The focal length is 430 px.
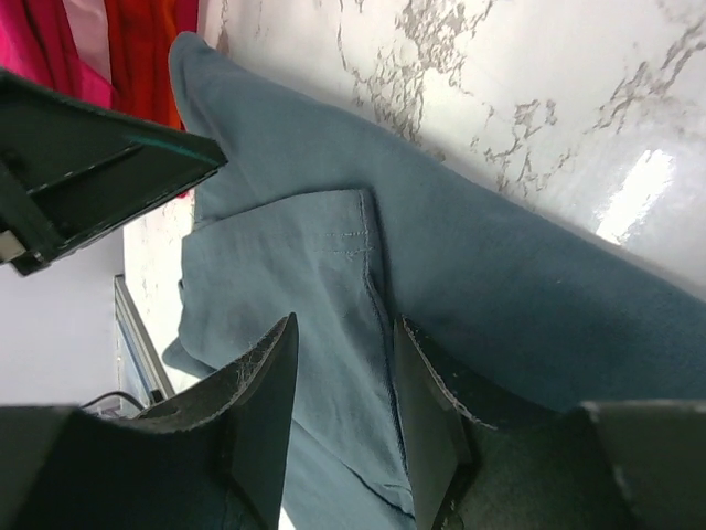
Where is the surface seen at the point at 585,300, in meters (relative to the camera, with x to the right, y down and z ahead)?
(0.056, 0.008, 0.102)

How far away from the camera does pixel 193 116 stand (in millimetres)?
234

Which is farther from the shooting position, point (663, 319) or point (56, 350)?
point (56, 350)

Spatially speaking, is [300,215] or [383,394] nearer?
[383,394]

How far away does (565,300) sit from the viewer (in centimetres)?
10.6

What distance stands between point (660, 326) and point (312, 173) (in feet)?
0.42

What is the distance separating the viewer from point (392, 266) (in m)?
0.15

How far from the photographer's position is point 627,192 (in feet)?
0.33

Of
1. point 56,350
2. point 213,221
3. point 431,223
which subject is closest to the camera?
point 431,223

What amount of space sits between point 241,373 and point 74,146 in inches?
5.43

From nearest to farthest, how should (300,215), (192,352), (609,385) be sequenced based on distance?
1. (609,385)
2. (300,215)
3. (192,352)

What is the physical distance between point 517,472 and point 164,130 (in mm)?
191

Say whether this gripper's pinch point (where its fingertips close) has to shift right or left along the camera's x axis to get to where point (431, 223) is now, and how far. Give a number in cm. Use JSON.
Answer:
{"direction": "right", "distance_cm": 2.7}

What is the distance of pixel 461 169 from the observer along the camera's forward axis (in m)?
0.14

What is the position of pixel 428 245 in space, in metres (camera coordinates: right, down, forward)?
(0.025, -0.006, 0.137)

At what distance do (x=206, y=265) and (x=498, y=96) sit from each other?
0.20 m

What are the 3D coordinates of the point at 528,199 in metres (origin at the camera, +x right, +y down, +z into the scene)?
(0.049, -0.019, 0.119)

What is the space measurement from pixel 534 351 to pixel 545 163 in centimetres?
5.0

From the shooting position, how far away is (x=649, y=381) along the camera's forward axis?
94mm

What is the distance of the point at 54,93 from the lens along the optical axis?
0.16m

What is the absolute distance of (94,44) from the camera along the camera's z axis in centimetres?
24.7

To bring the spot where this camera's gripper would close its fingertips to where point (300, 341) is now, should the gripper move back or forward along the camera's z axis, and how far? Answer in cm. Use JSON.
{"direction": "forward", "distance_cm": 4.7}

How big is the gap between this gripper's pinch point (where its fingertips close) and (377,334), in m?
0.01

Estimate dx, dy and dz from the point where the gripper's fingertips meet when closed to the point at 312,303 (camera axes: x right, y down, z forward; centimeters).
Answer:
(-1.4, -0.5, 3.6)

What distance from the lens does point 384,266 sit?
15.4 centimetres

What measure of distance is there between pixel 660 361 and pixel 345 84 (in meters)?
0.14

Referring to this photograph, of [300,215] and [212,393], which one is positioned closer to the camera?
[212,393]
